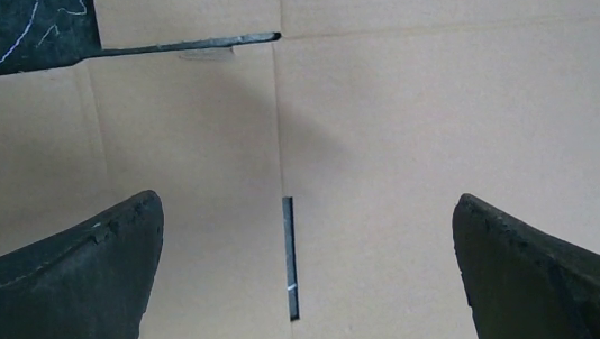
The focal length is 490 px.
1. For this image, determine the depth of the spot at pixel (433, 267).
Approx. 23.2 centimeters
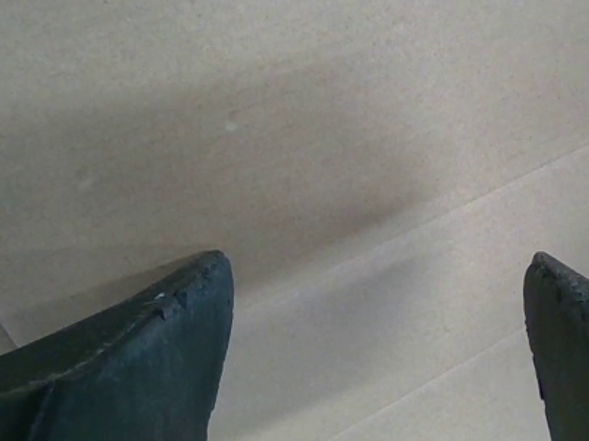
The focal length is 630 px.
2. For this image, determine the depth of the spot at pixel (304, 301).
Approx. 16.9 centimeters
